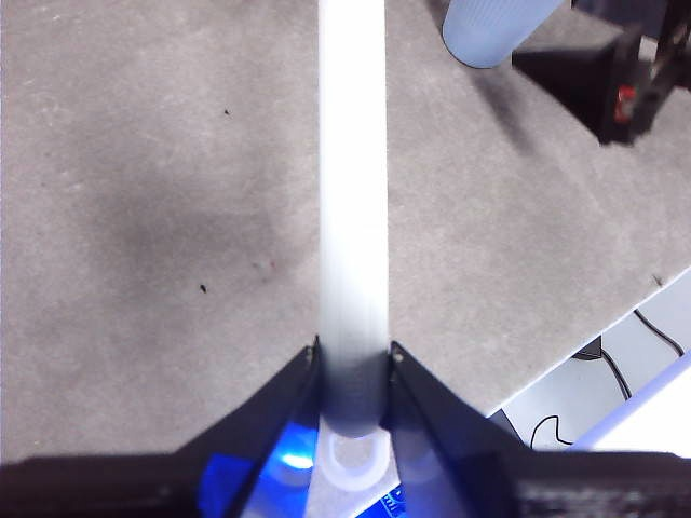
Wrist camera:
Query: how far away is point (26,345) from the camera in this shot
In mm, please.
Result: about 262mm
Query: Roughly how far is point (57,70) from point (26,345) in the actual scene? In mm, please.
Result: about 176mm
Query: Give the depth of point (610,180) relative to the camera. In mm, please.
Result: about 381mm
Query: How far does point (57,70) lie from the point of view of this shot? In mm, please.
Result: about 314mm
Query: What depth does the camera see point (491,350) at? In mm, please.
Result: about 317mm
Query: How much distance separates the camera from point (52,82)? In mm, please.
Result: about 311mm
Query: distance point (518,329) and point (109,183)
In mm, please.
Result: about 275mm
